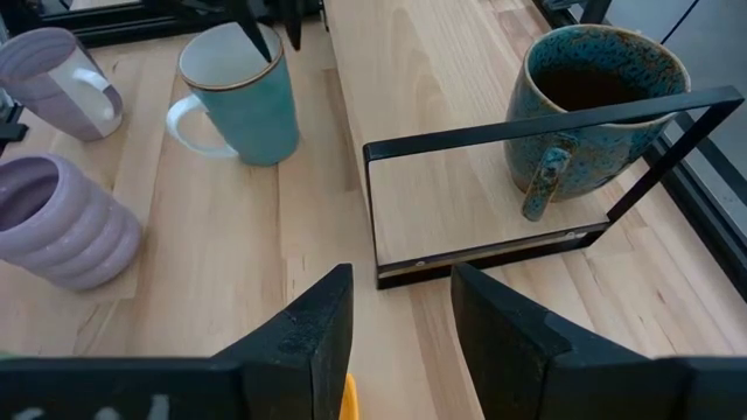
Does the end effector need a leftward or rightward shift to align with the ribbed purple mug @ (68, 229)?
The answer is left.
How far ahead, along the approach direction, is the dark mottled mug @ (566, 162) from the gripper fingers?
Looks like 12.5 cm.
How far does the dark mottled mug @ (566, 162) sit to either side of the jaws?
Something like 10.5 cm to the right.
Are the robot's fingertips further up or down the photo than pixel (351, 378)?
In the photo, the robot's fingertips appear further up.
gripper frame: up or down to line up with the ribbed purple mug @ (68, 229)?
For pointing at the ribbed purple mug @ (68, 229), the required vertical shift in the gripper frame is down.
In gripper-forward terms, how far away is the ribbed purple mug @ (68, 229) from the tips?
The ribbed purple mug @ (68, 229) is 17.5 cm ahead.
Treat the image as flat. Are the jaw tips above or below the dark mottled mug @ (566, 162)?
The jaw tips appear below the dark mottled mug @ (566, 162) in the image.
